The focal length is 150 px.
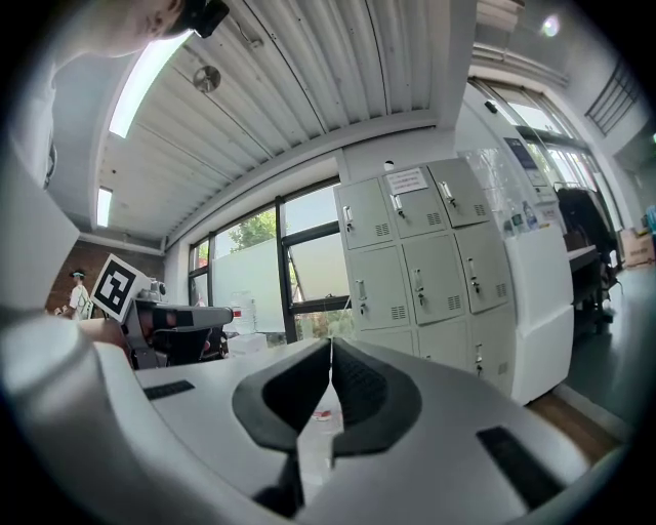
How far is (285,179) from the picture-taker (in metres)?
1.734

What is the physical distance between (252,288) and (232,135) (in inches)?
75.67

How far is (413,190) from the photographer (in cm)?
78.1

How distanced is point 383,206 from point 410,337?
723mm

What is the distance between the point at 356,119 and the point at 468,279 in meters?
1.844

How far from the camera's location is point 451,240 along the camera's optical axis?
2.242 feet

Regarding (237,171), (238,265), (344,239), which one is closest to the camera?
(344,239)

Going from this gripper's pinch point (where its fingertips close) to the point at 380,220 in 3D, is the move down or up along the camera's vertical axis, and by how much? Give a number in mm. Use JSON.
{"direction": "up", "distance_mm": 286}

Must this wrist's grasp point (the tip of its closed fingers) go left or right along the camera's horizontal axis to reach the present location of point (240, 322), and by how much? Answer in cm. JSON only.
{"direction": "left", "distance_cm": 87.0}

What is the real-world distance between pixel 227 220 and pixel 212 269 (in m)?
0.917

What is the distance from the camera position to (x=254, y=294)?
2026mm

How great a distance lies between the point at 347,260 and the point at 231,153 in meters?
1.903

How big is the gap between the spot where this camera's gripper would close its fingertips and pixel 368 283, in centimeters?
72.9

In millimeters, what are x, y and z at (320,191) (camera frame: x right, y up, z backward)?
(-135, 933, -1914)

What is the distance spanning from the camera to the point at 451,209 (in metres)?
0.688

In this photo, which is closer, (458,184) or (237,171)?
(458,184)

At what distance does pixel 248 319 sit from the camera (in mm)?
1331

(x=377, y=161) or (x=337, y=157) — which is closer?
(x=377, y=161)

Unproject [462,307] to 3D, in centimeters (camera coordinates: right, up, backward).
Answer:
(65.9, -22.2, -62.0)

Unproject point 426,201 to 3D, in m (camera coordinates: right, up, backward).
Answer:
(0.536, 0.342, -0.751)

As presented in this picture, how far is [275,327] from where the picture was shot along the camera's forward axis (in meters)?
1.865

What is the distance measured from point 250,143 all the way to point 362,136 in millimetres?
1244

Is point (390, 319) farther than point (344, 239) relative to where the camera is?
No

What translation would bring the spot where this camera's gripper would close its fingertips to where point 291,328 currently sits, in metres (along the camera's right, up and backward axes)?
(-0.453, -0.725, -1.612)

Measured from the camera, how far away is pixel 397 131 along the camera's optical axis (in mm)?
1316

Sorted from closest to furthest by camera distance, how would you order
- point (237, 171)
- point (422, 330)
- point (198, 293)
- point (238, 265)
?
point (422, 330) < point (237, 171) < point (238, 265) < point (198, 293)

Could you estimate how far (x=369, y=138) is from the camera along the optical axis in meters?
1.410
